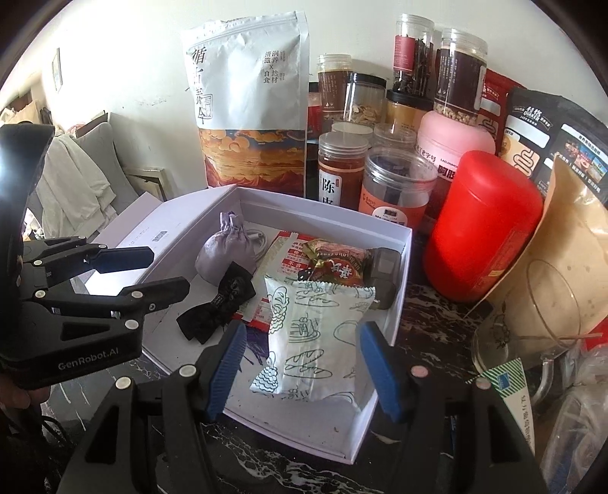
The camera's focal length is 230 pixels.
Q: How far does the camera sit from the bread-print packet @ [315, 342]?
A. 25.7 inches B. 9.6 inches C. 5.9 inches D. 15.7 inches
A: C. 5.9 inches
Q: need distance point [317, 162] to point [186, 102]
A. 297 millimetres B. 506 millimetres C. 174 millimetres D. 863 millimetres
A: B. 506 millimetres
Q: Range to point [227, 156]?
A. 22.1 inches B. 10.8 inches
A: B. 10.8 inches
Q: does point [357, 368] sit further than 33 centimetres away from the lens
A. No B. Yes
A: A. No
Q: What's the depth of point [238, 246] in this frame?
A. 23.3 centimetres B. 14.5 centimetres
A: A. 23.3 centimetres
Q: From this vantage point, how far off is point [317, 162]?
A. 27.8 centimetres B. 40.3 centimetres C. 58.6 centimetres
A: A. 27.8 centimetres
